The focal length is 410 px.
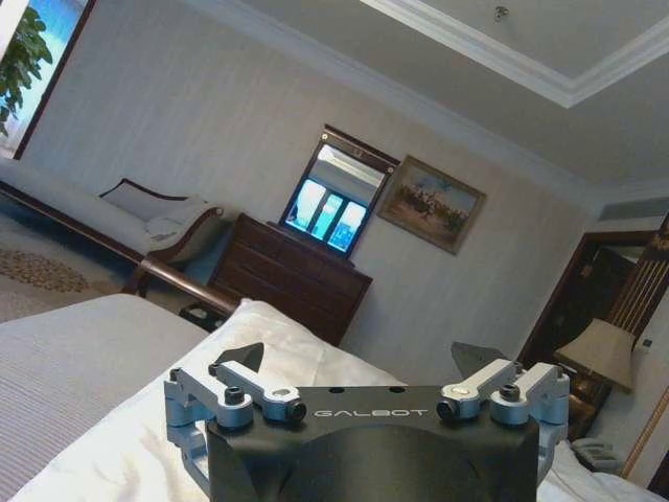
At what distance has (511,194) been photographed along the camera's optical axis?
3.684 m

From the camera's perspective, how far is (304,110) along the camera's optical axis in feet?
11.964

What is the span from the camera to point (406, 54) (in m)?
3.048

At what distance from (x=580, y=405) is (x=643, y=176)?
1.861 metres

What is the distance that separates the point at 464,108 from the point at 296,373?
9.757 ft

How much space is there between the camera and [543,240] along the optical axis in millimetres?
3701

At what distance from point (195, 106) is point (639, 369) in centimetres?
384.1

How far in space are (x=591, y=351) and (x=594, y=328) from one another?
0.510 feet

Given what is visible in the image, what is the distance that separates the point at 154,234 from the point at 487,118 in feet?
9.236

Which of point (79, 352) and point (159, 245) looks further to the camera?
point (159, 245)

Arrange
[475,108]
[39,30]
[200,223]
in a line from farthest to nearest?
[39,30] > [475,108] > [200,223]

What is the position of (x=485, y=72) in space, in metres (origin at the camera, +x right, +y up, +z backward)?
(1.012, 1.249, -2.785)

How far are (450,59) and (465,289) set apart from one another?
191.6 centimetres

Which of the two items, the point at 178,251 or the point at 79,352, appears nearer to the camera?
the point at 79,352

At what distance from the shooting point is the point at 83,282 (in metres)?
2.702

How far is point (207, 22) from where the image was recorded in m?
3.614

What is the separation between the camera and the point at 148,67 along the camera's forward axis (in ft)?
11.906

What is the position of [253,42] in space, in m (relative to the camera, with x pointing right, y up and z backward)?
(-0.734, 1.892, -3.622)

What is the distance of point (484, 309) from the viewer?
12.214 feet

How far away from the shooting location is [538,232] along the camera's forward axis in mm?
3699

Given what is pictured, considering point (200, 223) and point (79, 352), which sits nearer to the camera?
point (79, 352)

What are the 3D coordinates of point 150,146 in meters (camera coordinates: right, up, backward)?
(-1.662, 0.977, -3.657)

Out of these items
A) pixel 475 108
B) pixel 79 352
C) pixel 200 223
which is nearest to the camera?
pixel 79 352
